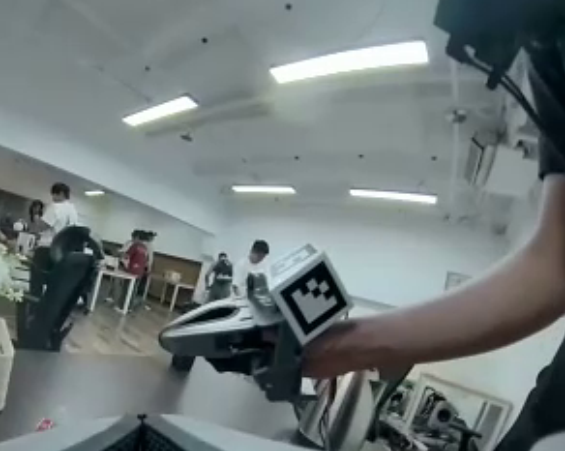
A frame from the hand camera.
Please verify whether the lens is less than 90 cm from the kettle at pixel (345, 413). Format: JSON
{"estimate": true}
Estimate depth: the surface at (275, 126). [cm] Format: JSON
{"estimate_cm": 444.6}
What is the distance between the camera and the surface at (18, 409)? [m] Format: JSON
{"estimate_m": 0.263}
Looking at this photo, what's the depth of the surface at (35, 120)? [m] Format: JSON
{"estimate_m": 3.157}
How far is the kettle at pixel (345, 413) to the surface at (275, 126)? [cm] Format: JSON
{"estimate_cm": 427.1}
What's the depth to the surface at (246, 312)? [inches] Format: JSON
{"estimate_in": 12.0}
